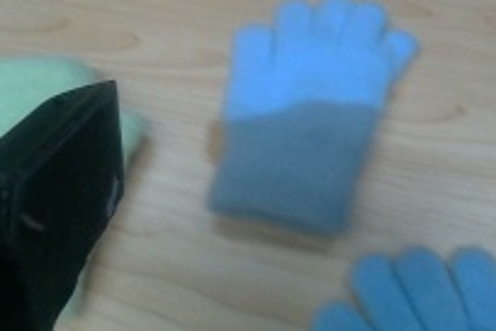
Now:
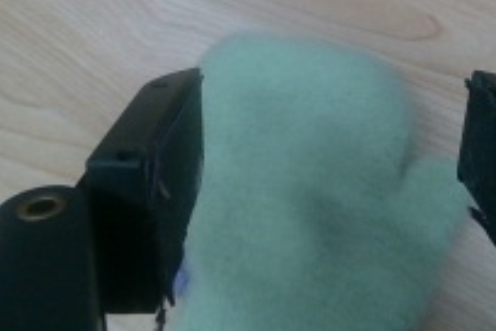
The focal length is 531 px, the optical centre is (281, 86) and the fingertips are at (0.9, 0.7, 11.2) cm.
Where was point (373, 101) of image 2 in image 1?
[65, 82]
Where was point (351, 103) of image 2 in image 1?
[50, 86]
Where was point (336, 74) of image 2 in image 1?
[40, 70]
